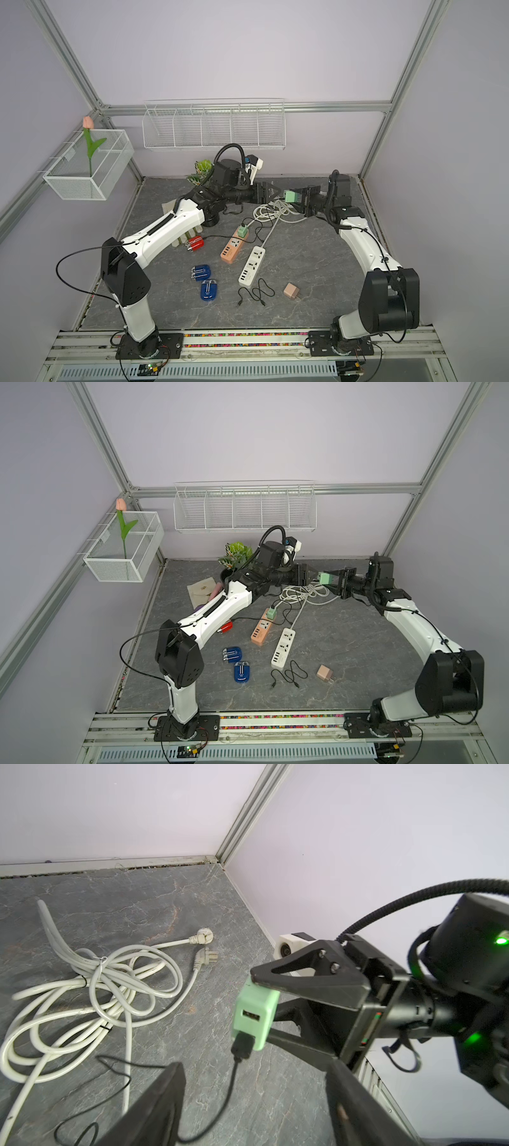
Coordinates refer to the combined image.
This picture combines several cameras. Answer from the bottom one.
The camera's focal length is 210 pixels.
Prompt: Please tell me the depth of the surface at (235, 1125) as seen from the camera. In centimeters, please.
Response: Roughly 35.2 cm from the viewpoint.

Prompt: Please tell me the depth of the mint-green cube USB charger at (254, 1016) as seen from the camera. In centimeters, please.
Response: Roughly 14.3 cm from the viewpoint.

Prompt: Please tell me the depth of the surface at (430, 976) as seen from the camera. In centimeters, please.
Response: Roughly 17.4 cm from the viewpoint.

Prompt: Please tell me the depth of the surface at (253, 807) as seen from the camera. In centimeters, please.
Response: Roughly 56.6 cm from the viewpoint.

